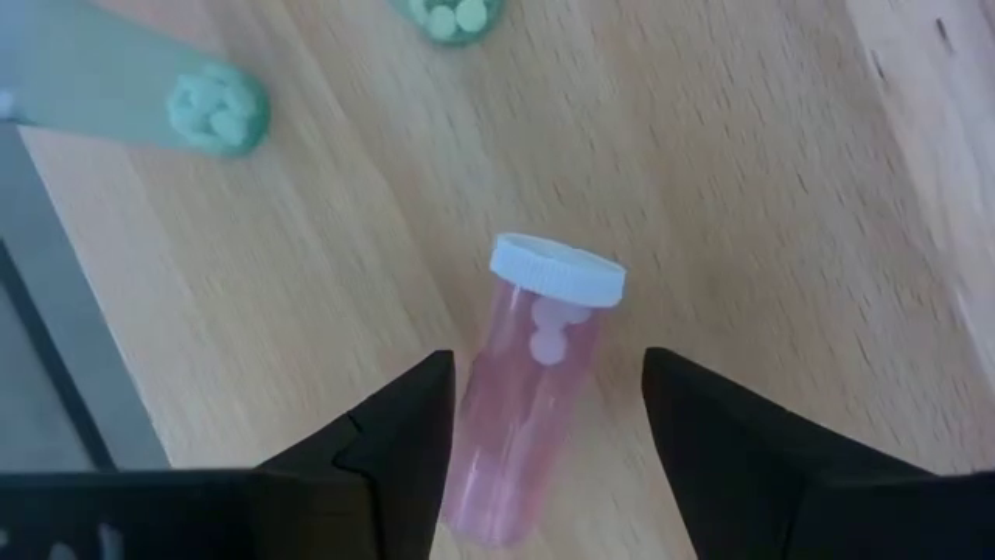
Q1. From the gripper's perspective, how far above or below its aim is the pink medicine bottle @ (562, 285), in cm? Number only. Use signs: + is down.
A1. -2.4

